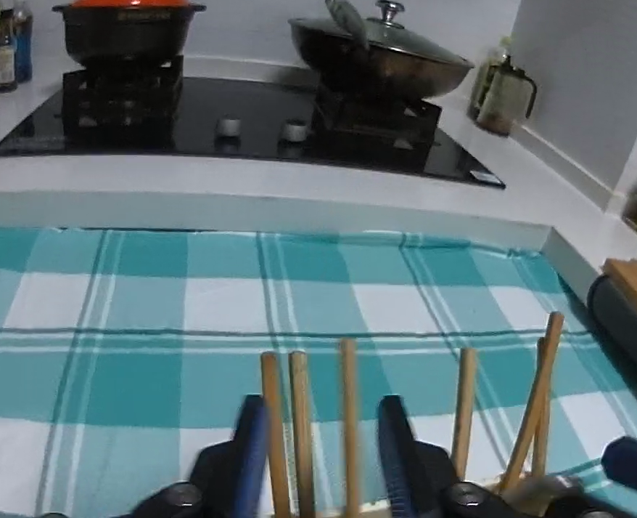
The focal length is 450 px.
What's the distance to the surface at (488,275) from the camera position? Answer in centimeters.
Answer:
53.9 centimeters.
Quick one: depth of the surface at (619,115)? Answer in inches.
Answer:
26.6 inches.
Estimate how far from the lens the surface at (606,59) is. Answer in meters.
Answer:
0.690 meters.
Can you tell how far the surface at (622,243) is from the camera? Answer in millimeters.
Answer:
613 millimeters.
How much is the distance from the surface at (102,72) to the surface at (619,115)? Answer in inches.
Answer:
35.5 inches.
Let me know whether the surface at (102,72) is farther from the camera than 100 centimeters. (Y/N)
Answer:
N.
